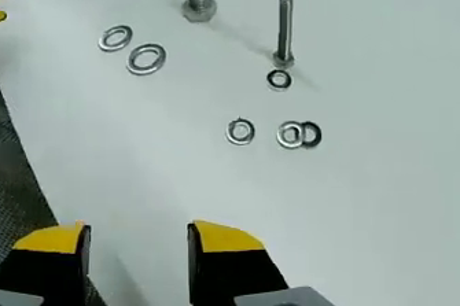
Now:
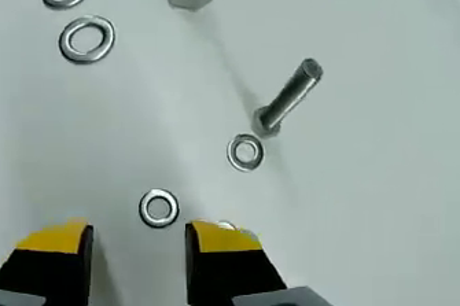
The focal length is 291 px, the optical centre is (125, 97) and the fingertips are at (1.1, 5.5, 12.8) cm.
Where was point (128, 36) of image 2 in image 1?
[172, 49]
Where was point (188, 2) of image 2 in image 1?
[201, 16]
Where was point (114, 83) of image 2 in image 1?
[176, 77]
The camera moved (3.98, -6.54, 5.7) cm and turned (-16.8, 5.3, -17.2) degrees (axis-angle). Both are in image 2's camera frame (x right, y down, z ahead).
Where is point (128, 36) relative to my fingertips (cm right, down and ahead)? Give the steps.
In image 1: (172, 49)
Lens distortion: small
Without the rotation = (172, 49) rotated by (16.8, -5.3, 17.2) degrees = (174, -29)
Parallax in y = -29 - 36 = -65 px
Pixels from centre = -29 - 97 = -126 px
Depth = (focal length * move down - pixels from centre * move ahead) / parallax = (291 * (-6.54) - (-126) * 5.7) / (-65) = (-1903.14 - (-718.2)) / (-65) = -1184.94 / (-65) = 18.2 cm
Right of the camera = (x - centre x) * depth / focal length = (128 - 125) * 18.2 / 291 = 0.2 cm
Down from the camera = (y - centre y) * depth / focal length = (36 - 97) * 18.2 / 291 = -3.8 cm
Offset = (right, down, depth) - fingertips = (0.2, -3.8, 18.2) - (1.1, 5.5, 12.8) = (-0.9, -9.3, 5.4) cm
Between the fingers? no
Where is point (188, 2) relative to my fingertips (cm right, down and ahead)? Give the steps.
In image 1: (201, 16)
Lens distortion: small
Without the rotation = (201, 16) rotated by (16.8, -5.3, 17.2) degrees = (216, -56)
Parallax in y = -56 - 2 = -58 px
Pixels from centre = -56 - 97 = -153 px
Depth = (focal length * move down - pixels from centre * move ahead) / parallax = (291 * (-6.54) - (-153) * 5.7) / (-58) = (-1903.14 - (-872.1)) / (-58) = -1031.04 / (-58) = 17.8 cm
Right of the camera ~ 4.1 cm
Down from the camera ~ -6.2 cm
Offset = (right, down, depth) - fingertips = (4.1, -6.2, 17.8) - (1.1, 5.5, 12.8) = (3.0, -11.7, 5.0) cm
Between the fingers? no
